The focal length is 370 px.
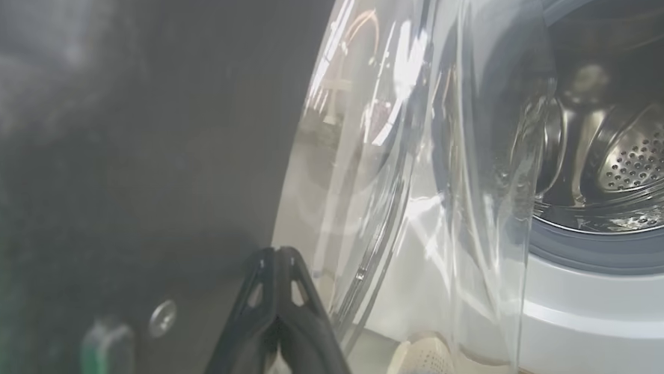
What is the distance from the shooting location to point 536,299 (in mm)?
491

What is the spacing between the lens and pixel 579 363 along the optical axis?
48.6 cm

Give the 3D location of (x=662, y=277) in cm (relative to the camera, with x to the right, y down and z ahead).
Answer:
(35.4, 9.7, 42.5)

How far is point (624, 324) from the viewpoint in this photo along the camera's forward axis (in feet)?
1.486

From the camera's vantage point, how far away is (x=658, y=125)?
62.1 cm

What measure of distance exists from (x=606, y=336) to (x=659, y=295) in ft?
0.239

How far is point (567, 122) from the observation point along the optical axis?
0.662 meters

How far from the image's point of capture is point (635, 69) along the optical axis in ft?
1.922

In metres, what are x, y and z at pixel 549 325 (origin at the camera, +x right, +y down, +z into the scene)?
(0.266, 0.172, 0.481)

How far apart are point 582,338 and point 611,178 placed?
1.067 feet

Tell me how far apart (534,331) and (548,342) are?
2.1 cm

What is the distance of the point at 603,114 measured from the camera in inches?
25.27

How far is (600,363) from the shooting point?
18.72 inches

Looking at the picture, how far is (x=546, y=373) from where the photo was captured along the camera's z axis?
0.510 meters

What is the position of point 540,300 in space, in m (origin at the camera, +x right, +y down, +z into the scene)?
(0.259, 0.142, 0.488)
